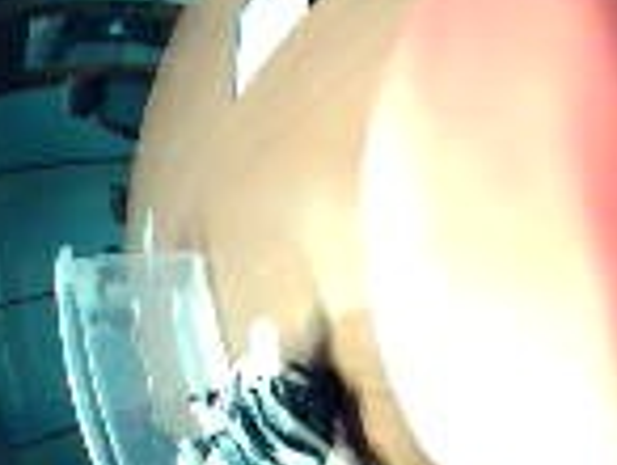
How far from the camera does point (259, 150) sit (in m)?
0.285

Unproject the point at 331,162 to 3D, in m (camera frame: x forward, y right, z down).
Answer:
(0.198, 0.012, -0.041)

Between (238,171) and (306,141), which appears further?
(238,171)

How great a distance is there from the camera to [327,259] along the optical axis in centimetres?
19.8

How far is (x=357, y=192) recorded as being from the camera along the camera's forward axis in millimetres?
177

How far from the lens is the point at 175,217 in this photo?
1.890 ft

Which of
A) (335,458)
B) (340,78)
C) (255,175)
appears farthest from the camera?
(255,175)

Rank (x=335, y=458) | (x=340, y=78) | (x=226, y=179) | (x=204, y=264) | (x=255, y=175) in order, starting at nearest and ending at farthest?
1. (x=335, y=458)
2. (x=340, y=78)
3. (x=255, y=175)
4. (x=226, y=179)
5. (x=204, y=264)

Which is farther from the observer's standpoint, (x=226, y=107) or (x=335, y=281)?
(x=226, y=107)

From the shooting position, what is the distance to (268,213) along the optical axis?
0.266 m

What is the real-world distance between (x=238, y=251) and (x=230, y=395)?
6.16 inches

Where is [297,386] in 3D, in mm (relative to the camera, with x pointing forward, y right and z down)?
(177, -11, 88)

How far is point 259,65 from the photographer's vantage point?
307 mm

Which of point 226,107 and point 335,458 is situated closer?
point 335,458

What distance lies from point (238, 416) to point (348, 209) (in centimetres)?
13.4

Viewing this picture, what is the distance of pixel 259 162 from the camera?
0.283 meters

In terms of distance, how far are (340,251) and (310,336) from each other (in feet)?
0.221

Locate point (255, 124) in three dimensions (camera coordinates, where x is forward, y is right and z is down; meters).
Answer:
(0.298, -0.050, -0.095)

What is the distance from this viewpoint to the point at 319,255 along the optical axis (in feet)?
0.675

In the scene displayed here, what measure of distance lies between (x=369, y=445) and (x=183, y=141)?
52.9cm

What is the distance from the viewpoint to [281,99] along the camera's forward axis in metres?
0.260

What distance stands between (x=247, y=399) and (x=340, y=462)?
0.066 metres

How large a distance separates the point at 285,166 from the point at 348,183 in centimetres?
7.6
